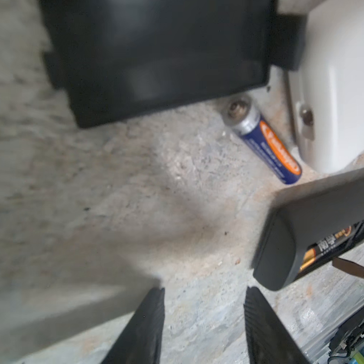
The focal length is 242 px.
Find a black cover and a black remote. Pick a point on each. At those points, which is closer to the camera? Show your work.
Black cover: at (157, 47), depth: about 5.2 cm
Black remote: at (359, 200), depth: about 13.0 cm
Compare the depths: 5.2 < 13.0
Closer: black cover
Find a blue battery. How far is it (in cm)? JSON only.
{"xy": [262, 144], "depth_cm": 7.4}
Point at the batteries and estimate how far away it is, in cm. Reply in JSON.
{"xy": [331, 244], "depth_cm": 12.2}
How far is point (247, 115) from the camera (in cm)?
6.6
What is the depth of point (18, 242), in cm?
5.9
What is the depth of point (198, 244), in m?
0.096
